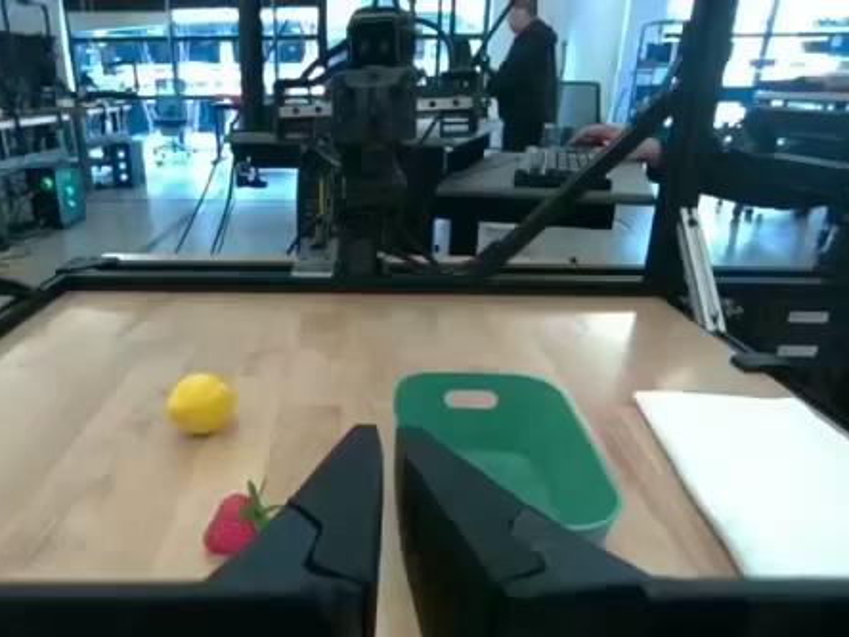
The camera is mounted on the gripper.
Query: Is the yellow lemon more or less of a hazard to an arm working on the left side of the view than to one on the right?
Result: more
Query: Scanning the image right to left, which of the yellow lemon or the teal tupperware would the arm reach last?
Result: the yellow lemon
